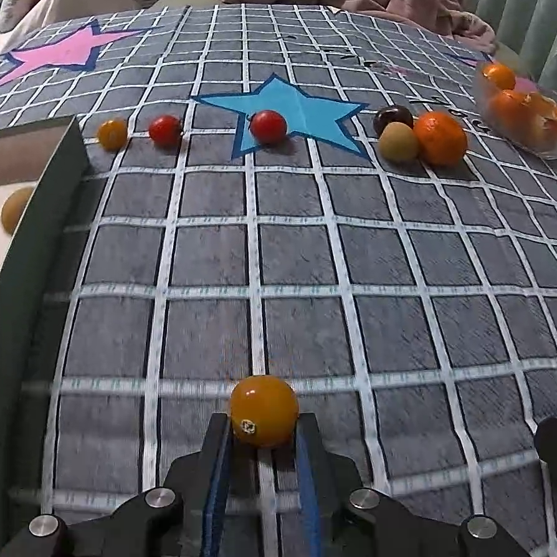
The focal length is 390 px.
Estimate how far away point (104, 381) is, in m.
0.135
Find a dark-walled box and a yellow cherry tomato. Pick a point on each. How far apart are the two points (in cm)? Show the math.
Dark-walled box: pixel (23, 298), depth ≈ 13.7 cm
Yellow cherry tomato: pixel (263, 410), depth ≈ 11.4 cm
Gap across the image ≈ 10.6 cm
Depth gap = 13.7 − 11.4 = 2.3 cm
Total distance = √(gap across the image² + depth gap²) = √(10.6² + 2.3²) = 10.8 cm
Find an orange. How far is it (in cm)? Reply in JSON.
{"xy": [440, 138], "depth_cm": 20.4}
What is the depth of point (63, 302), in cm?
15.1
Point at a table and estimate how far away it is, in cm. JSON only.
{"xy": [447, 287], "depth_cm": 17.1}
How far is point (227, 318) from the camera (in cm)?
15.4
